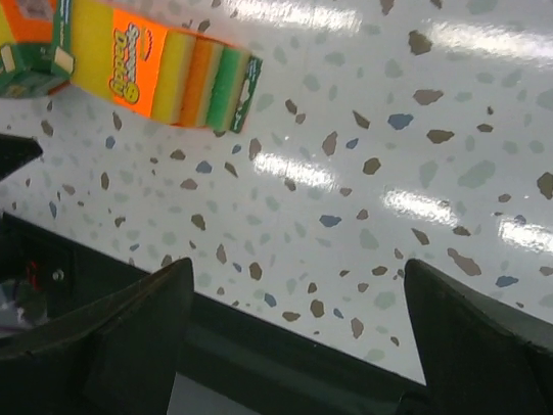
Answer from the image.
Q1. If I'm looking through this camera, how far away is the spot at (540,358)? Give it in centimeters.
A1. 6.0 centimeters

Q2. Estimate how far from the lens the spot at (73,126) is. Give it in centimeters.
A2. 46.2 centimeters

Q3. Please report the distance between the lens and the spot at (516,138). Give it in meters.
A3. 0.275 meters

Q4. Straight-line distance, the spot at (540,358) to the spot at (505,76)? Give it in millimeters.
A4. 267 millimeters

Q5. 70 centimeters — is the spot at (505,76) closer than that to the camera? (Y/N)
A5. Y

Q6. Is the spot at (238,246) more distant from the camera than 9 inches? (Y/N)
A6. Y

